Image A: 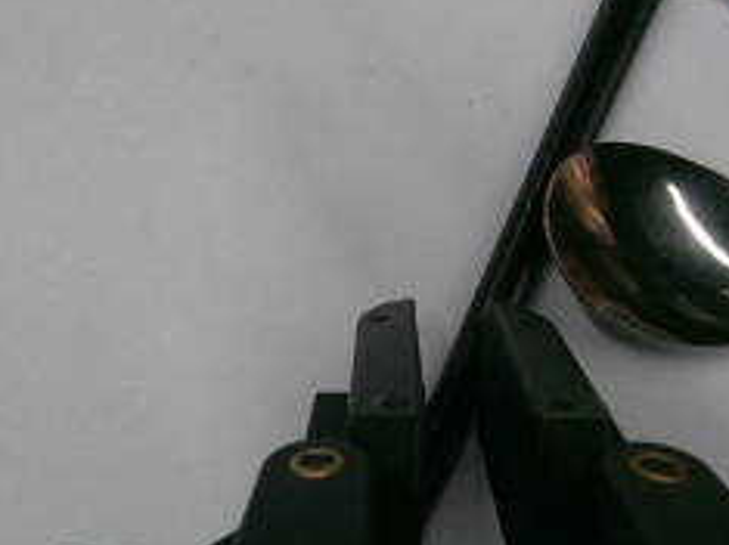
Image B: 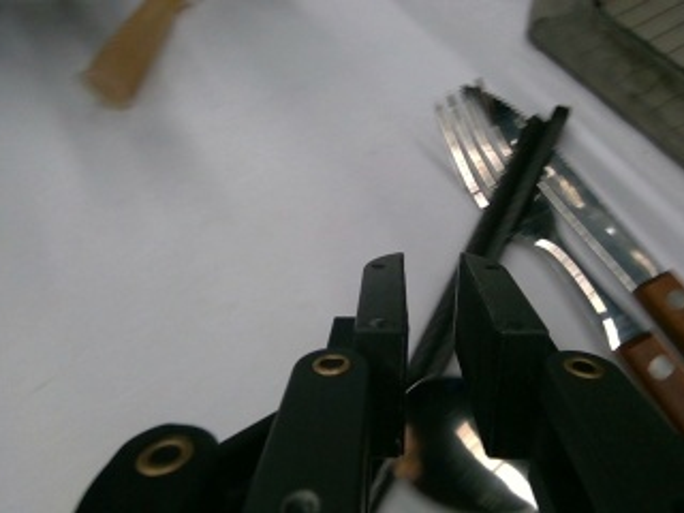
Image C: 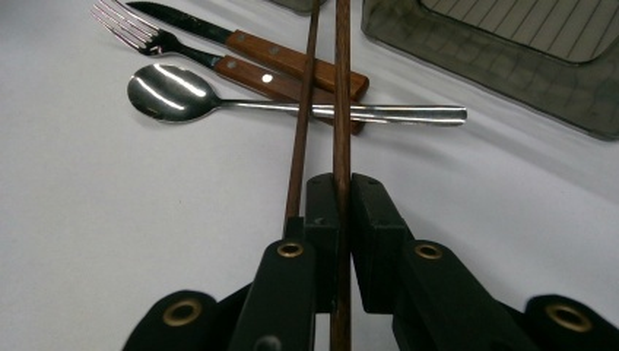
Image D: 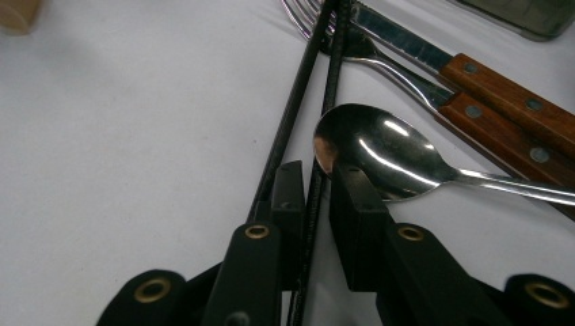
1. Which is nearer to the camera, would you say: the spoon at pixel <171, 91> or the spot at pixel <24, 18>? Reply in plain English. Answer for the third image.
Pretty sure it's the spoon at pixel <171, 91>.
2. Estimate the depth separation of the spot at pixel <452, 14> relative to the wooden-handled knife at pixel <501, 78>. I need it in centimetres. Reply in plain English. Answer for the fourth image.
The spot at pixel <452, 14> is farther by 3.1 cm.
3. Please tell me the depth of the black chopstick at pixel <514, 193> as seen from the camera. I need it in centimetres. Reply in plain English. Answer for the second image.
Its depth is about 16.1 cm.
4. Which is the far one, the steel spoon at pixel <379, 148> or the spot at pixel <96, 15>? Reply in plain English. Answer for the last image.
That's the spot at pixel <96, 15>.
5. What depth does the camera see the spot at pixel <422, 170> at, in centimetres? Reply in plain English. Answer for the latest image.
Estimated at 9.9 cm.
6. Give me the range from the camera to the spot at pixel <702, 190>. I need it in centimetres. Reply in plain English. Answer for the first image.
The camera is 11.5 cm from the spot at pixel <702, 190>.
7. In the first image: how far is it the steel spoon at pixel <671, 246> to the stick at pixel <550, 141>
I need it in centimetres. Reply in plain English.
3.3 cm
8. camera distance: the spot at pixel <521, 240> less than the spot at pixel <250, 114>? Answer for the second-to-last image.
Yep.
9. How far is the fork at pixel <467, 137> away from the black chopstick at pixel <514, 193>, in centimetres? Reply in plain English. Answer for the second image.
roughly 3.4 cm
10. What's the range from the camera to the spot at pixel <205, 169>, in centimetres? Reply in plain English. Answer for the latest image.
I'd say 12.2 cm.
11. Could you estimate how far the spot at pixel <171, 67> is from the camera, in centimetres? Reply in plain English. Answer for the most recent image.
Approximately 14.8 cm.
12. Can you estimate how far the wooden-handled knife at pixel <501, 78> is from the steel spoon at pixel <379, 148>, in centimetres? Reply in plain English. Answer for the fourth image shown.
I get 6.6 cm.
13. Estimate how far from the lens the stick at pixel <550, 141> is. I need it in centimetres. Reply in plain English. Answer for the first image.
Around 13.2 cm.
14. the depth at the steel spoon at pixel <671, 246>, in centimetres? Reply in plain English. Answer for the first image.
11.1 cm.
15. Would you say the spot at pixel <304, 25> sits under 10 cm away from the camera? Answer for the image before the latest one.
Nope.
